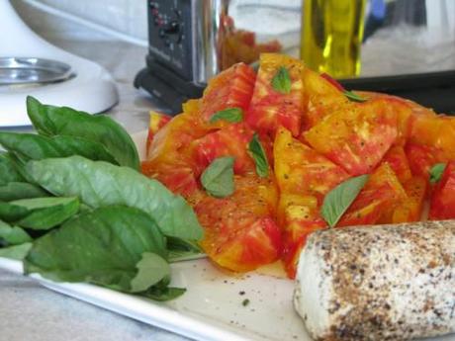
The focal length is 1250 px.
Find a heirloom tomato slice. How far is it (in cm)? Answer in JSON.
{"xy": [241, 225], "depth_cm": 63.6}
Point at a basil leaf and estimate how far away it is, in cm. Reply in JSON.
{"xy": [117, 192], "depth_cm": 61.0}
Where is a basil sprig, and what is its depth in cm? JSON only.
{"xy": [341, 199], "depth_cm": 64.7}
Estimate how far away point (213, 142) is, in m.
0.70
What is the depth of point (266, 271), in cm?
63.8
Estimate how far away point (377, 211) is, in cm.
65.4
